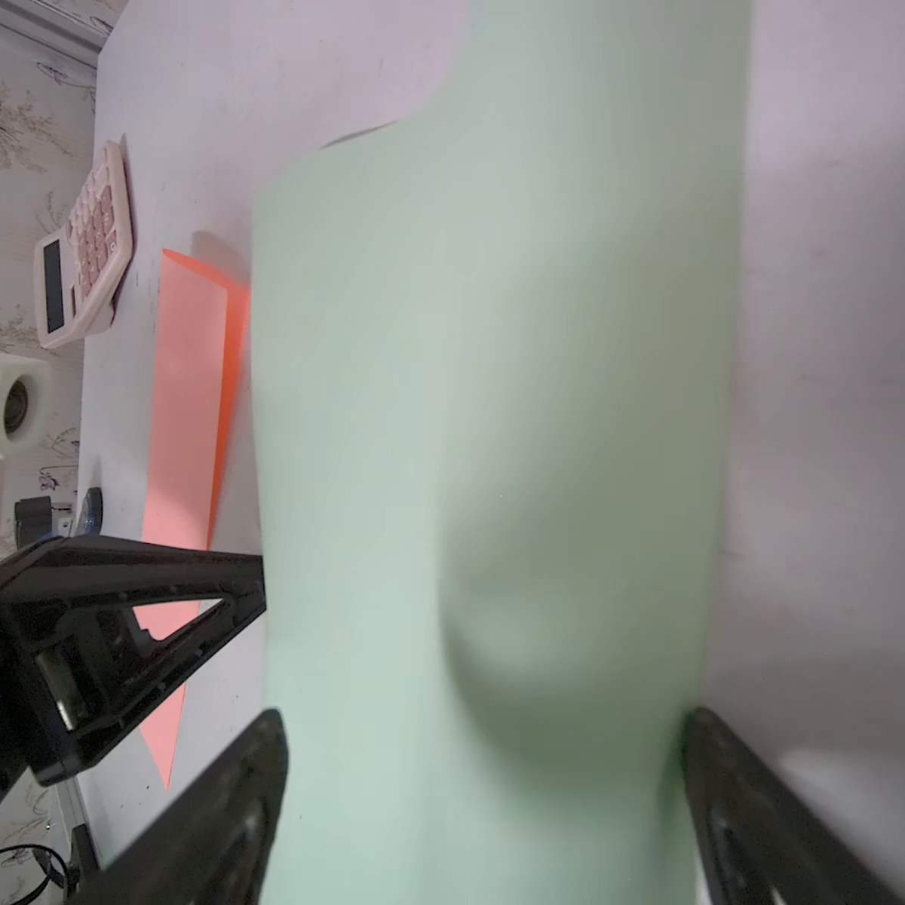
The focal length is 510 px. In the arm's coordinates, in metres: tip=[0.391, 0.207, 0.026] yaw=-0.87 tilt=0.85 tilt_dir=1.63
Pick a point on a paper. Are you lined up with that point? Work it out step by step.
Paper: at (202, 322)
Going straight down, the gripper lands at: (562, 688)
Error right in the picture ~ -0.225 m
Error up in the picture ~ 0.112 m
Picture right, in the arm's axes = (cos(yaw), sin(yaw)) = (cos(-0.87), sin(-0.87)) = (0.645, -0.764)
Picture up, in the arm's axes = (-sin(yaw), cos(yaw)) = (0.764, 0.645)
Move = error right * picture right + error up * picture up = -0.225 * (0.645, -0.764) + 0.112 * (0.764, 0.645) = (-0.060, 0.244) m
Target = tip + move = (0.391, 0.207) + (-0.060, 0.244) = (0.331, 0.451) m
Length of the move = sqrt((-0.060)**2 + 0.244**2) = 0.251 m
Lined up (within 0.02 m)? 0.251 >= 0.02, so no
